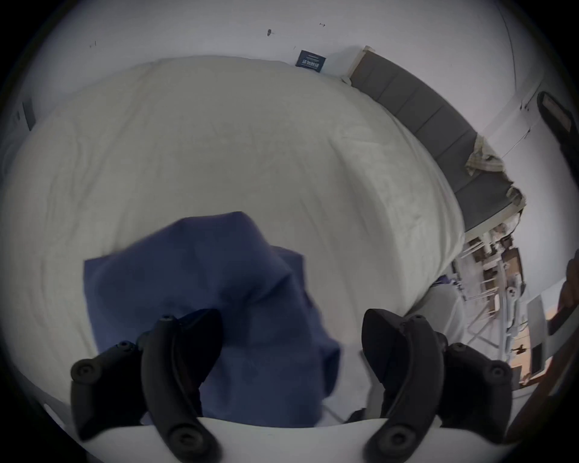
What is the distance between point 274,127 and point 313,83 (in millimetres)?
494

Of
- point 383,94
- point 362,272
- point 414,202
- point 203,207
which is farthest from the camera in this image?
point 383,94

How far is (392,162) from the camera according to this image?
1.350 ft

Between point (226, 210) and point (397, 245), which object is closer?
point (226, 210)

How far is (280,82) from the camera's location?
1.388 ft

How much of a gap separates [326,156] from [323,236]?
0.171m

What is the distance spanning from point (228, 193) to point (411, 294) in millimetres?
351

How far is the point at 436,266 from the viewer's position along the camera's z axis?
1.033 ft

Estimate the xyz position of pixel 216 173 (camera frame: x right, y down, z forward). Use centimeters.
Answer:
(-9.9, -8.0, 21.2)

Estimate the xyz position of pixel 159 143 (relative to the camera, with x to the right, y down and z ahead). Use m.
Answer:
(-0.203, -0.138, 0.194)

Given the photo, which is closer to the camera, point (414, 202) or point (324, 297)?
point (324, 297)

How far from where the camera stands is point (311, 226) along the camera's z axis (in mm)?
231

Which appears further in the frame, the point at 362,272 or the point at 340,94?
the point at 340,94

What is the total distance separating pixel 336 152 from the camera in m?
0.326

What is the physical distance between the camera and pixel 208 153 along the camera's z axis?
0.717ft

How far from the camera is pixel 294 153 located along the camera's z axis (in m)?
0.279

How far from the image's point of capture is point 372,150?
1.286 ft

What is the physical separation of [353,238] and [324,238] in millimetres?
54

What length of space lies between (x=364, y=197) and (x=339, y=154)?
0.107 metres

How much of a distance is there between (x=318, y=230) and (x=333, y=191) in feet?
0.276

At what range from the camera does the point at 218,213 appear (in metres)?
0.192

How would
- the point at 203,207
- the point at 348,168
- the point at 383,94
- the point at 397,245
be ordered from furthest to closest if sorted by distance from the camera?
the point at 383,94, the point at 348,168, the point at 397,245, the point at 203,207

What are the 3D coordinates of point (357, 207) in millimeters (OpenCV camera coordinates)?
(117, -42, 280)
